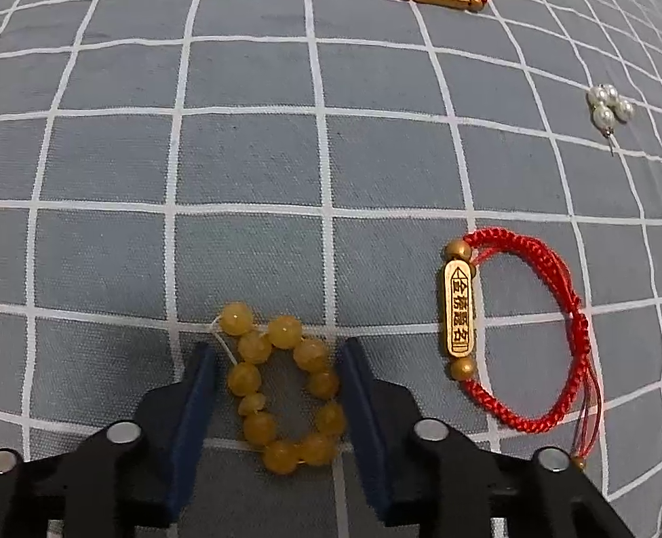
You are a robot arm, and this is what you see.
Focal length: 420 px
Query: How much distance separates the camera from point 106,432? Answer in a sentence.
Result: Point 106,432 lies at roughly 7.2 centimeters from the camera.
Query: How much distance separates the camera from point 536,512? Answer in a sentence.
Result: Point 536,512 lies at roughly 6.2 centimeters from the camera.
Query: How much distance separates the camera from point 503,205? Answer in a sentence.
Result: Point 503,205 lies at roughly 14.1 centimeters from the camera.
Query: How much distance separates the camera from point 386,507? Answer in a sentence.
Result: Point 386,507 lies at roughly 6.8 centimeters from the camera.
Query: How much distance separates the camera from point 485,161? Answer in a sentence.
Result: Point 485,161 lies at roughly 14.5 centimeters from the camera.
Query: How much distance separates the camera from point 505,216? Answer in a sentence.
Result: Point 505,216 lies at roughly 14.0 centimeters from the camera.
